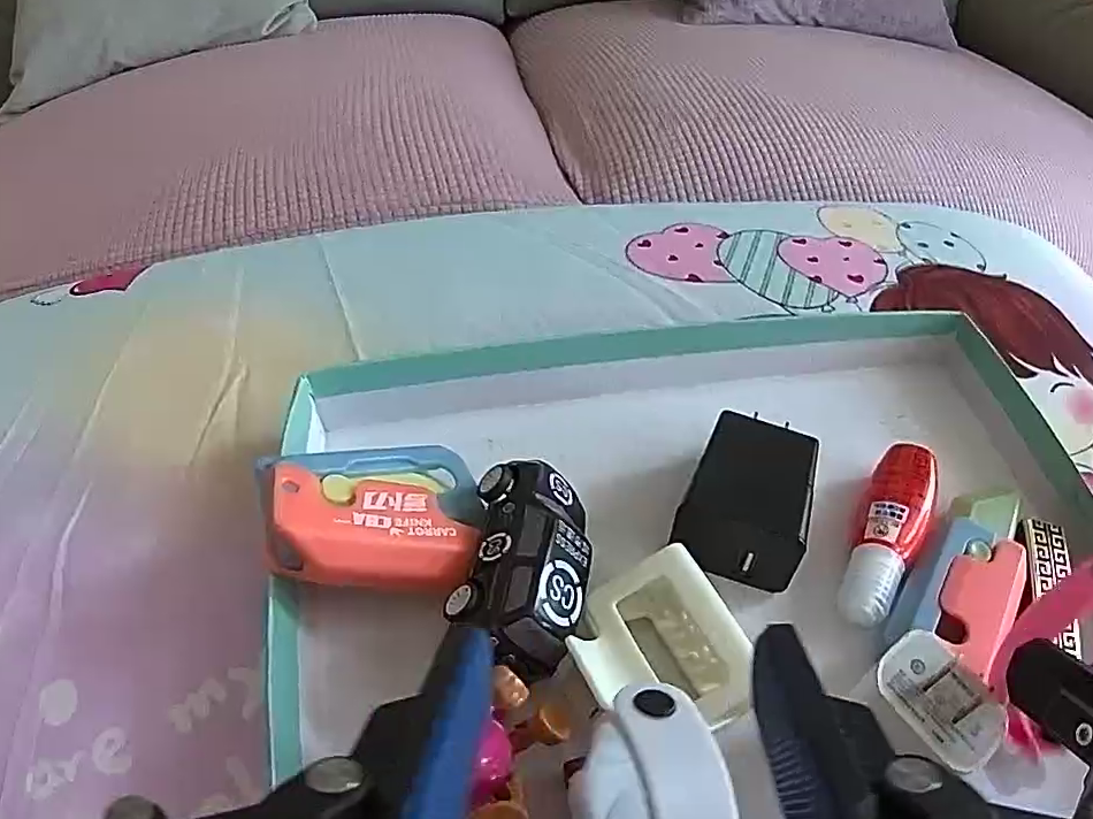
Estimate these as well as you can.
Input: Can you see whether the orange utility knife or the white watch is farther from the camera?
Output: Ranking the orange utility knife and the white watch by depth, the farther comes out as the orange utility knife.
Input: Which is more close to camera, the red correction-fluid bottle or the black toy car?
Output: Between the black toy car and the red correction-fluid bottle, the nearer to the camera turns out to be the black toy car.
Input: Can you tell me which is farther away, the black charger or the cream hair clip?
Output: Checking the black charger against the cream hair clip, the farther from the camera turns out to be the black charger.
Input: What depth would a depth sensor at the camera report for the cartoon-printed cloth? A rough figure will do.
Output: The depth of the cartoon-printed cloth is 8 in.
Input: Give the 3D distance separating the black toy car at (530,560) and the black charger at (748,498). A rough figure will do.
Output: Measured in 3D, the distance from the black toy car to the black charger is 3 in.
